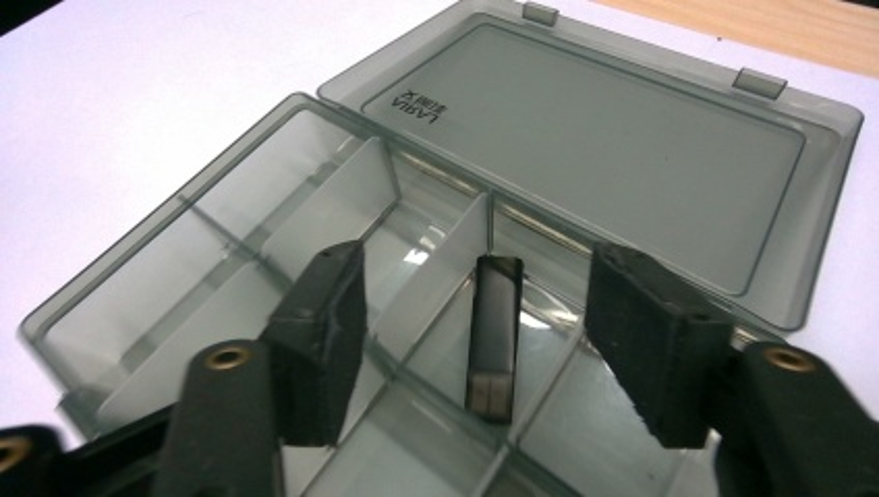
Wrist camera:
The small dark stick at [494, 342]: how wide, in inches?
That'd be about 0.6 in.
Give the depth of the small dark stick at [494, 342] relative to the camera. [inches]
I'd say 6.1 in.
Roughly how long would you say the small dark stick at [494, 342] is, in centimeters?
I make the small dark stick at [494, 342] about 5.8 cm.
